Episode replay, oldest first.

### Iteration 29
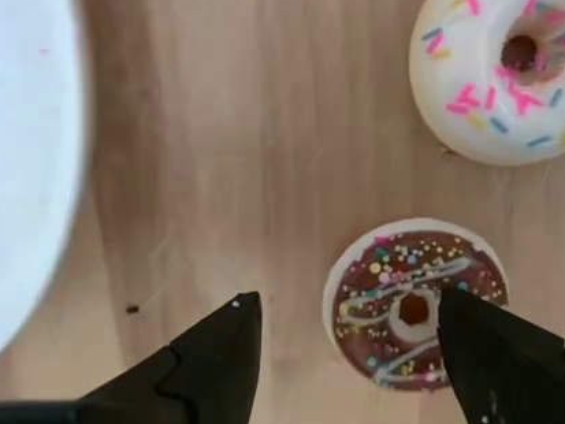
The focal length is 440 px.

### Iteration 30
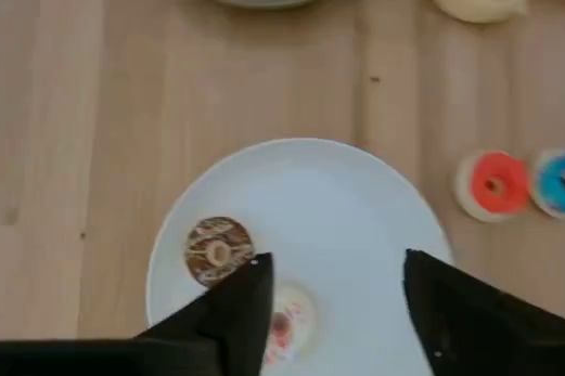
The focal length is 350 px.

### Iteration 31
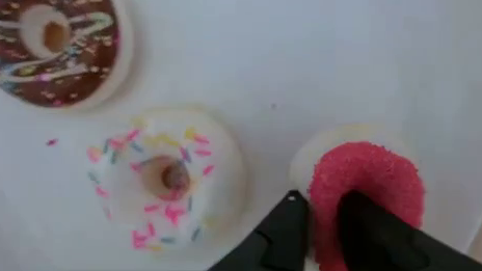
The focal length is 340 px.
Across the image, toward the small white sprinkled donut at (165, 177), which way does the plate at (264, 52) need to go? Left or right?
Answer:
left
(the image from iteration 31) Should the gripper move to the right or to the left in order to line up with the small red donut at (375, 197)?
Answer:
right
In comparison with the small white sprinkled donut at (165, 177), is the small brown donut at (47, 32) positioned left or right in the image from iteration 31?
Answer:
left
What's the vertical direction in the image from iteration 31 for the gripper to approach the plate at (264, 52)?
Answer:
up
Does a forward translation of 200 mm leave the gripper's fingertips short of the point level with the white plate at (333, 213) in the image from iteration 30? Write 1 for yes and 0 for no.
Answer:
0
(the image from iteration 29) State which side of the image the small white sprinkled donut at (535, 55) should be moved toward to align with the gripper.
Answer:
left
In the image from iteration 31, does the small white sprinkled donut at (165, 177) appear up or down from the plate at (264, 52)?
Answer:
down
